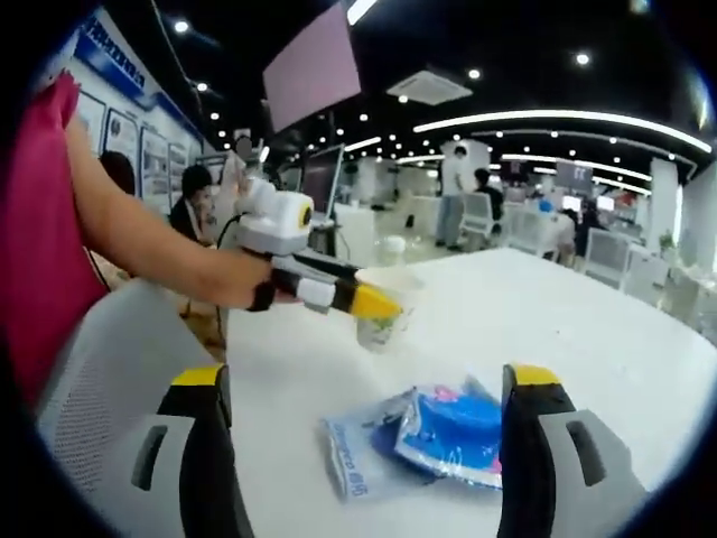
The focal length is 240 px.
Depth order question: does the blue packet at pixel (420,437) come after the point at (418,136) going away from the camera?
No
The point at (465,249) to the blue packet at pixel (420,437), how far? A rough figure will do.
Around 3514mm
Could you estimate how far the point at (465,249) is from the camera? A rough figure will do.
Around 3337mm
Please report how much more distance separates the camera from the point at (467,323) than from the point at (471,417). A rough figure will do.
Around 268mm
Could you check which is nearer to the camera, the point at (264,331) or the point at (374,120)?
The point at (264,331)
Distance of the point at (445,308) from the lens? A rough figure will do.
Around 504mm
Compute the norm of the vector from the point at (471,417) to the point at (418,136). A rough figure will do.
Around 5762mm
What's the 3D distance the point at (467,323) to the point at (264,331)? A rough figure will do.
Around 401mm
